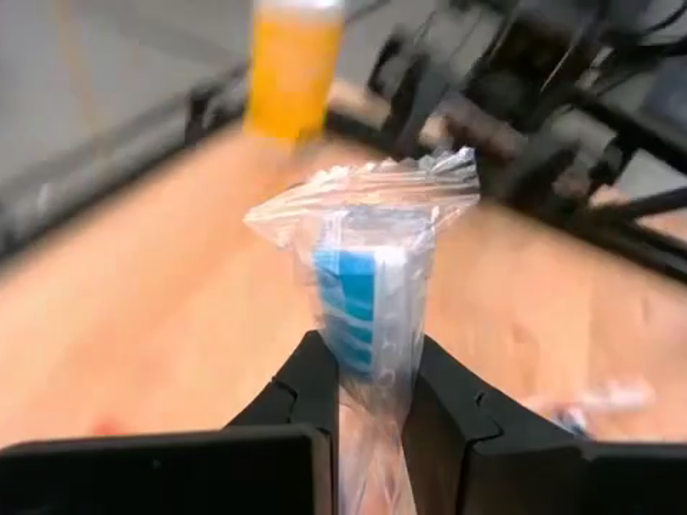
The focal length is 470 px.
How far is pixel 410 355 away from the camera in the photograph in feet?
0.29

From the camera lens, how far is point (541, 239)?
624mm

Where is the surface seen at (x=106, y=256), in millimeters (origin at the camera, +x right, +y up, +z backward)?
(-240, 1, -458)

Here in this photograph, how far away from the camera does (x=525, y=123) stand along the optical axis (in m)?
0.33

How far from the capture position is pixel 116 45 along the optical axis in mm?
2671

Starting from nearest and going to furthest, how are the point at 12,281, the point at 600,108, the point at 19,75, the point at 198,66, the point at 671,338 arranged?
the point at 12,281
the point at 671,338
the point at 600,108
the point at 19,75
the point at 198,66

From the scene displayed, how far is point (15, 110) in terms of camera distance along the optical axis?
2.03 m

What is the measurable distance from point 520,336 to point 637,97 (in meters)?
0.63

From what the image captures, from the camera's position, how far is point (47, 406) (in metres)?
0.34

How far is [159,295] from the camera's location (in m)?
0.44

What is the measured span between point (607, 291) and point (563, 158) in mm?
336

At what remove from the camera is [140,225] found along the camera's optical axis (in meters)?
0.50

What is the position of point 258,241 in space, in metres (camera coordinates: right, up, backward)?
(-0.096, 0.018, -0.517)

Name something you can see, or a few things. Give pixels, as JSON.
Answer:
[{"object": "clear-wrapped toothbrush", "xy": [368, 292]}]

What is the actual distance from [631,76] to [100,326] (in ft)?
3.22

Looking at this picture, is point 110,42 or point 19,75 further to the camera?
point 110,42

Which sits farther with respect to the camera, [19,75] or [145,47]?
[145,47]

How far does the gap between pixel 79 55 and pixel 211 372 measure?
278.8 cm
